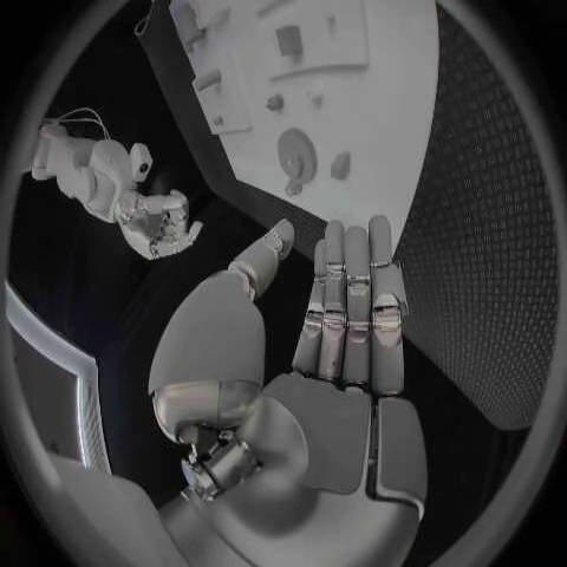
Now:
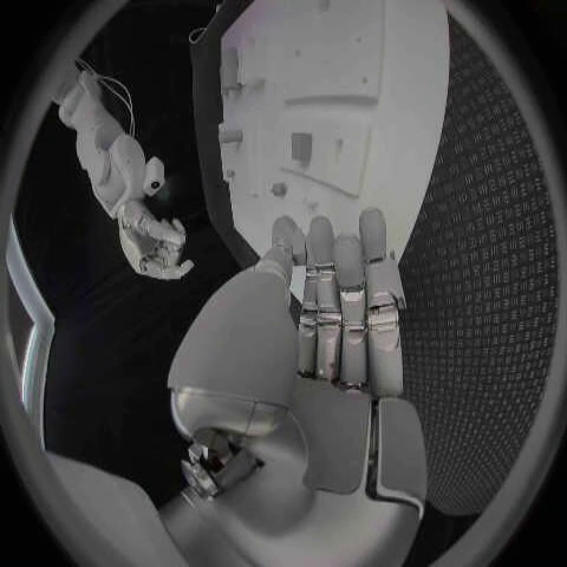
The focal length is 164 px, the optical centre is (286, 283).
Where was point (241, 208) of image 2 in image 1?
[239, 153]
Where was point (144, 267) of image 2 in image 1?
[155, 250]
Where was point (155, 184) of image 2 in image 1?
[143, 167]
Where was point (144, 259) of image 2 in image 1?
[153, 242]
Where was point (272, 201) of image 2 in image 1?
[270, 120]
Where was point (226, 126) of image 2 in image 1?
[199, 77]
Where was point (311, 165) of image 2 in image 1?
[305, 56]
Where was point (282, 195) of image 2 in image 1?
[280, 108]
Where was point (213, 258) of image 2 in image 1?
[224, 226]
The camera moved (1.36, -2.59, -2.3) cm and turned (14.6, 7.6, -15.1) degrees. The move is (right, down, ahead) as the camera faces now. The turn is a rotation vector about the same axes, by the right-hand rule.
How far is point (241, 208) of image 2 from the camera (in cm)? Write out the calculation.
Same point in image 1: (239, 153)
Lens distortion: too large to triangulate
Estimated depth ≈ 35.5 cm
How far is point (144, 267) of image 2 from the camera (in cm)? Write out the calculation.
Same point in image 1: (155, 250)
Lens distortion: too large to triangulate
Estimated depth ≈ 23.3 cm
